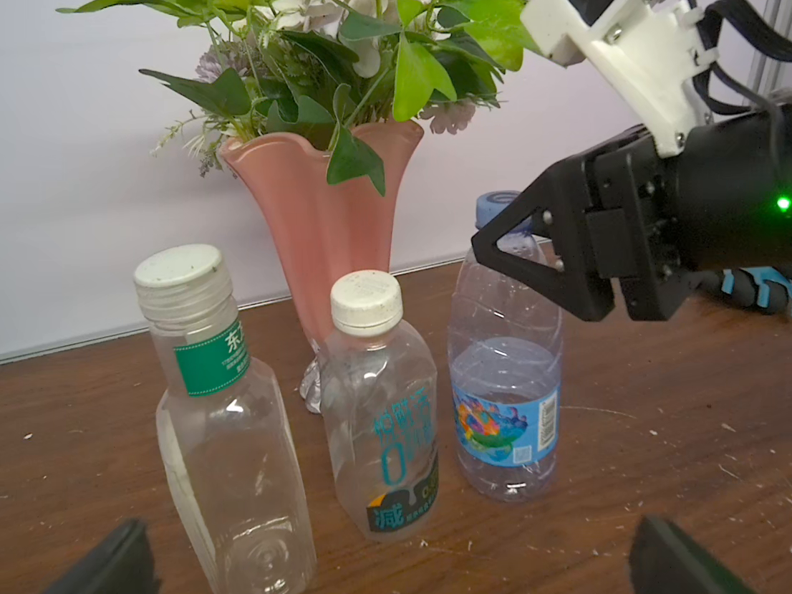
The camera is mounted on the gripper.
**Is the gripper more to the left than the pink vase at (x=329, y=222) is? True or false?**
False.

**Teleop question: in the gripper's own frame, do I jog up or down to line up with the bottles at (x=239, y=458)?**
To aim directly at the bottles at (x=239, y=458), the end effector must shift, in its own frame, down.

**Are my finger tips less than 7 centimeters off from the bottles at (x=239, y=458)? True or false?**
False.

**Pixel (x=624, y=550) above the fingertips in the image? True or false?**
False.

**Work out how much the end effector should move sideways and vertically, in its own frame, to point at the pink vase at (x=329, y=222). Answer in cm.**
It's 3.8 centimeters left and 4.4 centimeters down in the gripper's frame.

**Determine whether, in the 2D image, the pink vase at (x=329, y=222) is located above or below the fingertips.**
In the 2D image, the pink vase at (x=329, y=222) is above the fingertips.

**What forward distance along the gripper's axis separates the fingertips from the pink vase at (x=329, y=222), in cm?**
The pink vase at (x=329, y=222): 25.0 centimeters.

